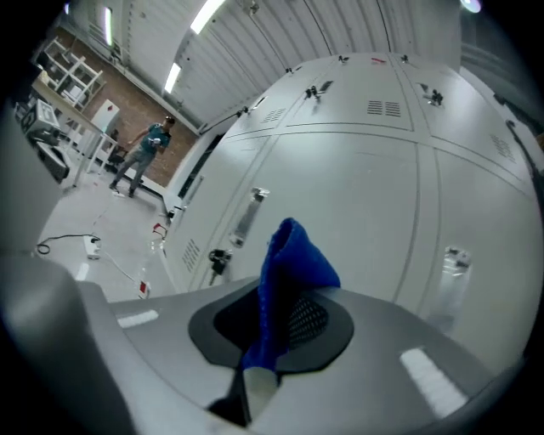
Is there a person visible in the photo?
Yes, there is.

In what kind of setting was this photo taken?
An indoor workshop or laboratory

Tell me which of the cloth at <289, 261> and pixel <373, 244> is more distant from the lens. Reply in plain English.
Pixel <373, 244> is more distant.

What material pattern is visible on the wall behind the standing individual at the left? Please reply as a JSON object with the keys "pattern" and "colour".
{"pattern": "brick", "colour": "brown"}

